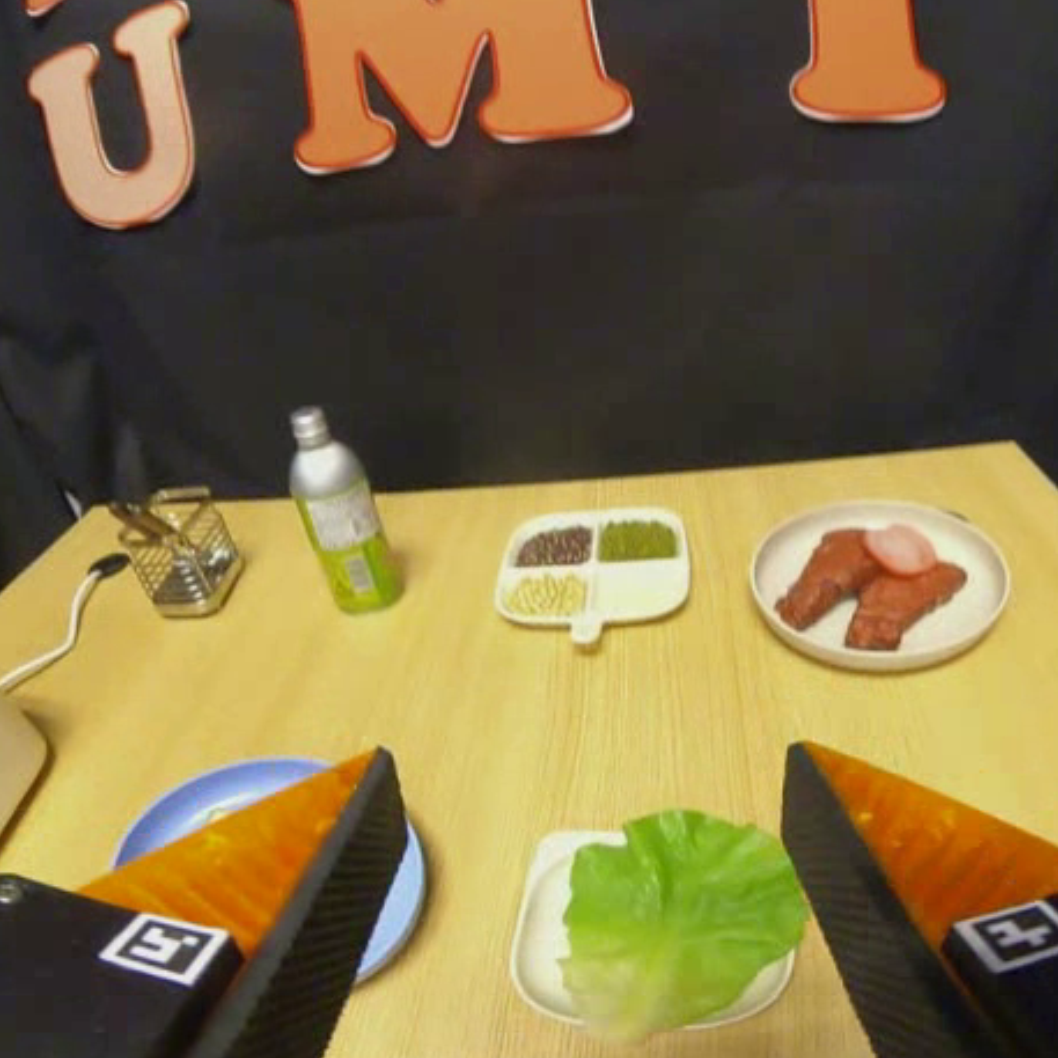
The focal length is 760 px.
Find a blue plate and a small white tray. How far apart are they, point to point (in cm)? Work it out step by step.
Blue plate: at (258, 776), depth ≈ 41.6 cm
Small white tray: at (637, 591), depth ≈ 59.0 cm
Offset in the image plane ≈ 27.6 cm
Depth offset = 59.0 - 41.6 = 17.4 cm
Total distance = √(offset in the image plane² + depth offset²) = √(27.6² + 17.4²) = 32.6 cm
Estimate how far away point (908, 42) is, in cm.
59.1
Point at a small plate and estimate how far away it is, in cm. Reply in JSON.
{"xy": [948, 633], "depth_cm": 49.1}
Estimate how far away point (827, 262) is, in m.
0.721
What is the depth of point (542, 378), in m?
0.827
